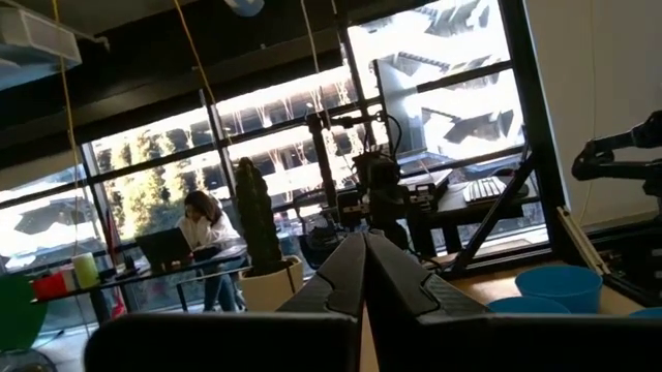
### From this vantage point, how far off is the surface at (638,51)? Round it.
2.18 m from the camera.

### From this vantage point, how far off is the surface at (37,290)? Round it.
2.20 m from the camera.

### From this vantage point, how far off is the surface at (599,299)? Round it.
0.50 m from the camera.

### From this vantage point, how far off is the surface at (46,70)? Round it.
2.79 m from the camera.

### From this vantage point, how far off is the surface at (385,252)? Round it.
0.09 m from the camera.

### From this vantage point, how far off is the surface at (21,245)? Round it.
3.49 m from the camera.

